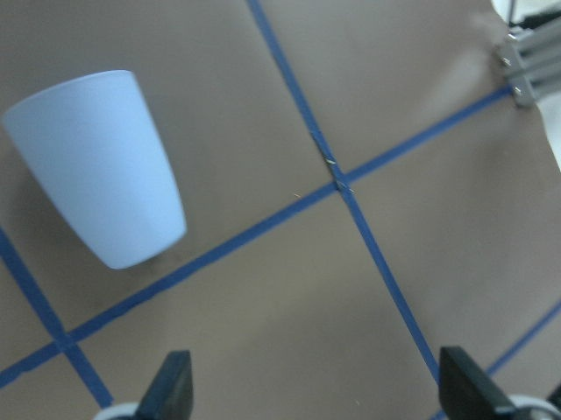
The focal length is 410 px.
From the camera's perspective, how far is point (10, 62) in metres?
0.271

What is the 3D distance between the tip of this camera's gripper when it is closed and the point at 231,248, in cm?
16.8

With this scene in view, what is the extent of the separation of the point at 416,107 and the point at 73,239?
0.306 m

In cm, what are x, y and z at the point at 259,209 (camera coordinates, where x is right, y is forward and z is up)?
(-1.8, 32.5, 0.0)

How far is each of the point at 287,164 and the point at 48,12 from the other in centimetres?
20.0

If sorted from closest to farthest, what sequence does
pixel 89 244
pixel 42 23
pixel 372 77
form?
1. pixel 89 244
2. pixel 42 23
3. pixel 372 77

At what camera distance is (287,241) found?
0.333 metres

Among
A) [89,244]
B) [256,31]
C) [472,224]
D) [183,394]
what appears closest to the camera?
[183,394]

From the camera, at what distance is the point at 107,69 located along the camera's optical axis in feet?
0.951

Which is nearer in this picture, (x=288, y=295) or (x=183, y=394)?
(x=183, y=394)

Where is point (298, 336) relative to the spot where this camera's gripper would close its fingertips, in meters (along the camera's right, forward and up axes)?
(0.002, 0.176, -0.047)

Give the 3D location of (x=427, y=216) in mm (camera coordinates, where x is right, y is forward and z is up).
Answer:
(134, 378, -6)

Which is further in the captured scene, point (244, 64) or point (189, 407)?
point (244, 64)

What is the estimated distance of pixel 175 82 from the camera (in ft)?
0.998

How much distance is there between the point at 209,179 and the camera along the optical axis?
12.31 inches

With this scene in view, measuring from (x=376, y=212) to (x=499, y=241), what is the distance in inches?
5.62

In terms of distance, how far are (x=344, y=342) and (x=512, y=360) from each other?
19.4 cm

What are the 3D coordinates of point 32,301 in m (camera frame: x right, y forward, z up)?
(-0.169, 0.275, -0.062)

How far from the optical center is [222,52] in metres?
0.315

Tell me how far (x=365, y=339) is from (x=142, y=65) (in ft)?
0.939

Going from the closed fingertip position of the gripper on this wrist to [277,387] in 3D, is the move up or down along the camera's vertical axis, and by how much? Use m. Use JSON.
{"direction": "down", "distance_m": 0.086}

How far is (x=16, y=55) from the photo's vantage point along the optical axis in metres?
0.272

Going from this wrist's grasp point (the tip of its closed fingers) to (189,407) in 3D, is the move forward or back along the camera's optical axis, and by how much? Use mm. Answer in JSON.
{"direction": "back", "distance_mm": 18}

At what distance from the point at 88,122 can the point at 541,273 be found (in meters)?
0.441

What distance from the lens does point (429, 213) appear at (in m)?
0.378

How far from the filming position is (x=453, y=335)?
38.6 cm

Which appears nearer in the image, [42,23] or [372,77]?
[42,23]
